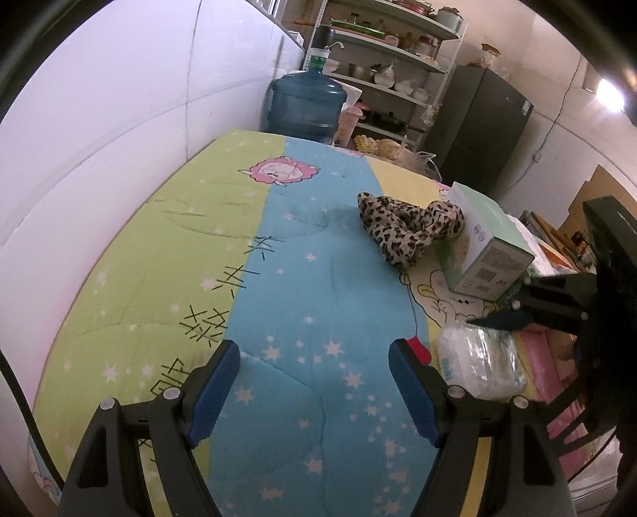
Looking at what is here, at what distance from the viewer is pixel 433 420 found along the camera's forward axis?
6.3 cm

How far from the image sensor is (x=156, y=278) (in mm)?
136

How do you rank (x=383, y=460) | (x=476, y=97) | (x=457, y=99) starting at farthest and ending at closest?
(x=457, y=99)
(x=476, y=97)
(x=383, y=460)

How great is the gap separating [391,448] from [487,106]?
80.45 inches

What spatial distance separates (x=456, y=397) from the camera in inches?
2.66

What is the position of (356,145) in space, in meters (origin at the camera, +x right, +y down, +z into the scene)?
(0.238, -0.787, 1.284)

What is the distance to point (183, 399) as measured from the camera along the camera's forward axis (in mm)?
68

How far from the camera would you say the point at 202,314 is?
0.424 ft

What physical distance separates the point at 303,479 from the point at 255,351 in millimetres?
72

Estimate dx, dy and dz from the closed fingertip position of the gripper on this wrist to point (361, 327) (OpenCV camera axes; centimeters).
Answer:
(2.8, -0.4, 1.7)

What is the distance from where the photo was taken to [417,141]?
5.188ft

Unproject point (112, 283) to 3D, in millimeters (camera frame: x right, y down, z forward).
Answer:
(-139, 4, 124)

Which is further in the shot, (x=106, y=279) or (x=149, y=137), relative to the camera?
(x=149, y=137)

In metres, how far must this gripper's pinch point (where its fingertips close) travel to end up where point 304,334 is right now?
0.009

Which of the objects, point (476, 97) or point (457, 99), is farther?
point (457, 99)

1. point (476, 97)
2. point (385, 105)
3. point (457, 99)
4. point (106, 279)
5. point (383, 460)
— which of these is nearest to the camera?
point (383, 460)

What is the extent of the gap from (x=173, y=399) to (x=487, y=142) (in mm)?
2136

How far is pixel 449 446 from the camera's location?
0.05m

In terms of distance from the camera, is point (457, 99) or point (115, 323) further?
point (457, 99)

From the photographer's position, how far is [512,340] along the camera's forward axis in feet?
0.44

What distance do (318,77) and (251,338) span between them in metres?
0.86

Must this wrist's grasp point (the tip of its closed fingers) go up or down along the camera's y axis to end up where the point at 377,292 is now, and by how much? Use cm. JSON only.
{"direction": "up", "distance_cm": 2.4}

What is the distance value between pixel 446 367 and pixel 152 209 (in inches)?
10.29

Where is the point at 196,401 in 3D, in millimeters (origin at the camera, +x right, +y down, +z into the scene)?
(-40, 42, 67)

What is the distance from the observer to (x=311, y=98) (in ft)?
2.12

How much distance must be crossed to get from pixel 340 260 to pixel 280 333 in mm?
75

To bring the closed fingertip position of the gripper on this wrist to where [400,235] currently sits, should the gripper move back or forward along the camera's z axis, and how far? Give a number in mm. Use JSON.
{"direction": "forward", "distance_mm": 38}
